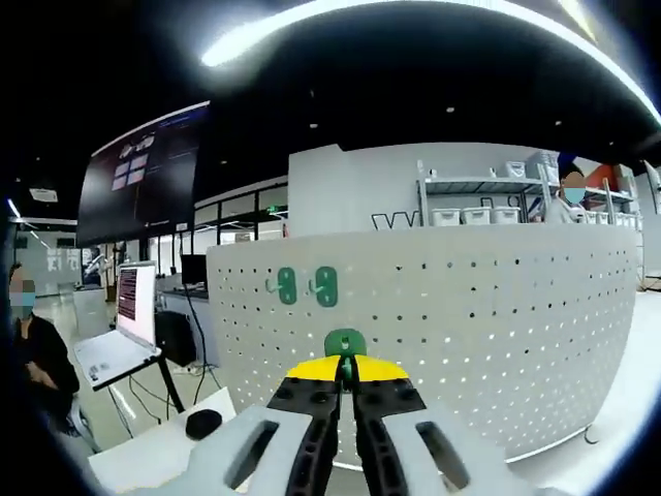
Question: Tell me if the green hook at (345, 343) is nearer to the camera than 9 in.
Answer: yes

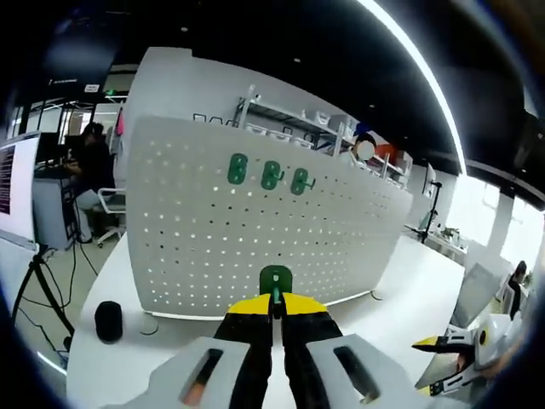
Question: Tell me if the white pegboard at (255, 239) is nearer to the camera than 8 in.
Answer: no

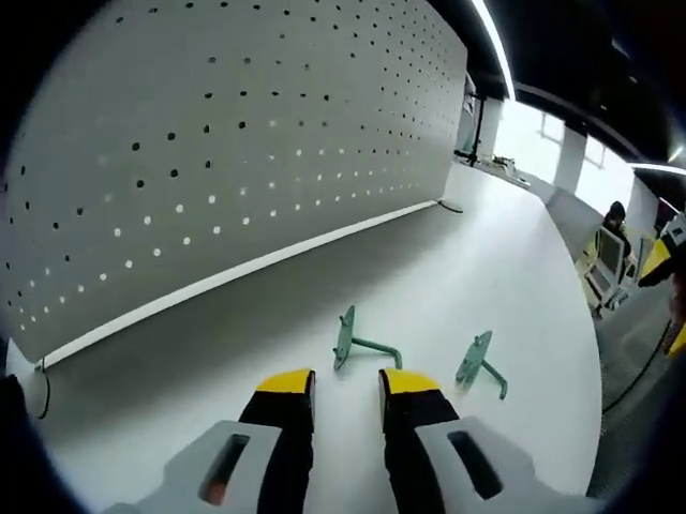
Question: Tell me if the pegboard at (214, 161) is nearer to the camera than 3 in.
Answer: no

